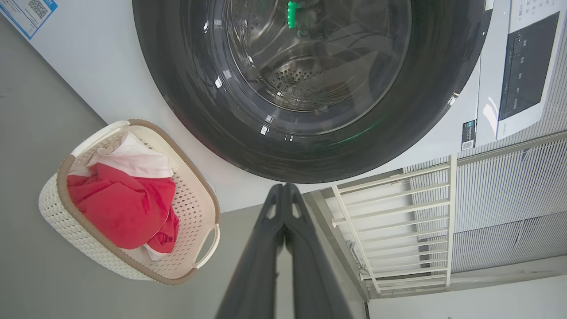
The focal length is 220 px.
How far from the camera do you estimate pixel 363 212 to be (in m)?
1.768

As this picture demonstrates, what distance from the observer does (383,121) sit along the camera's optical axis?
0.365 metres

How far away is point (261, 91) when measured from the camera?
16.20 inches

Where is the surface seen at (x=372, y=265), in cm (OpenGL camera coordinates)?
(86.4, -107.1, -206.9)

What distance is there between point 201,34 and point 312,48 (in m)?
0.178

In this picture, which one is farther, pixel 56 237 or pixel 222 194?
pixel 222 194

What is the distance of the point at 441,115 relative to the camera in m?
0.334

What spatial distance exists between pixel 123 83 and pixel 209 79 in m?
0.178

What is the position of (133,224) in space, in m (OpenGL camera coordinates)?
(-0.259, -0.122, -0.367)

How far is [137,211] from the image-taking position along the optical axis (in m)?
0.376

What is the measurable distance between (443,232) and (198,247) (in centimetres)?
190.9

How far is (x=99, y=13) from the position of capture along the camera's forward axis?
323 millimetres

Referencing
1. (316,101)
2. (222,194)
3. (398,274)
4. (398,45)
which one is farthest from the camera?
(398,274)

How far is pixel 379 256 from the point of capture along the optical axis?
198.5 cm

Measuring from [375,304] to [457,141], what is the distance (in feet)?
8.103

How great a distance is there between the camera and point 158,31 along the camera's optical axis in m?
0.300

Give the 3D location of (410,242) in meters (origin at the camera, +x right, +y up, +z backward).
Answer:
(1.076, -0.740, -1.799)

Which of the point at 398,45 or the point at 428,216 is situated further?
the point at 428,216

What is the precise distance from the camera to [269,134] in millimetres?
419

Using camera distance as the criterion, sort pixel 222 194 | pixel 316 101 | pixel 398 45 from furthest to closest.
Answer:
pixel 222 194
pixel 316 101
pixel 398 45

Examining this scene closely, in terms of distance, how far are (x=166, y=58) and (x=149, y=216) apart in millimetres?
280

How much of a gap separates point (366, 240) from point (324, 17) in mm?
1992

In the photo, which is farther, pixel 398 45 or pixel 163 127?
pixel 163 127
